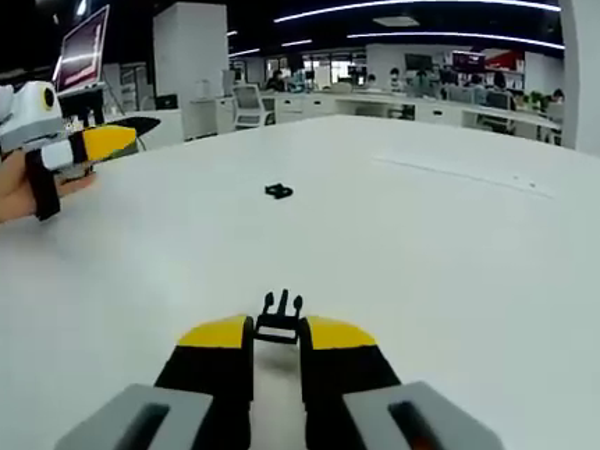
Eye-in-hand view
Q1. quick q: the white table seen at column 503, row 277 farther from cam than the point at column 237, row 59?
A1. no

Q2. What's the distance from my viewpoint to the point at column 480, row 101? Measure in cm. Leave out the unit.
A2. 278.9

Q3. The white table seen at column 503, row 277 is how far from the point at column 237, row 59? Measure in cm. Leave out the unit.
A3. 633.1

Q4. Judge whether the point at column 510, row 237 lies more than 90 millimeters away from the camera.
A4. yes

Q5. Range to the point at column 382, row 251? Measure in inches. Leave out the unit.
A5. 8.7

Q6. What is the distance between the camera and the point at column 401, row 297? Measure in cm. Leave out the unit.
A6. 17.4

